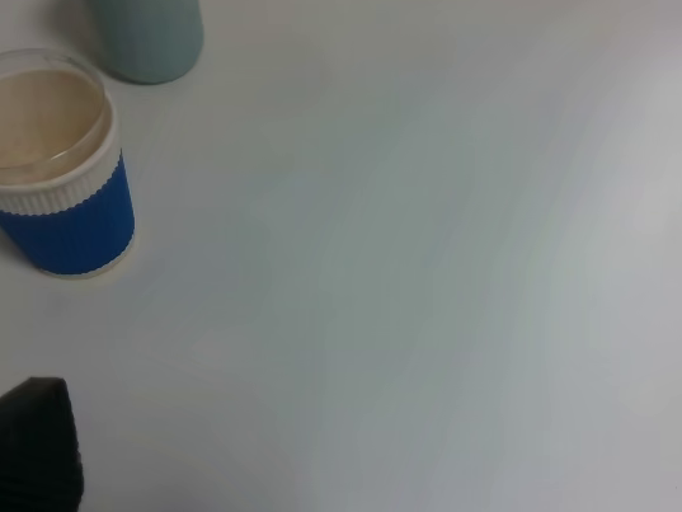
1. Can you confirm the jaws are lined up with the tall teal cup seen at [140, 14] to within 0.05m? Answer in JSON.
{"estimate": false}
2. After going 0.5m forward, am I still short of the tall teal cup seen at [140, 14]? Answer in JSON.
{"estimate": false}
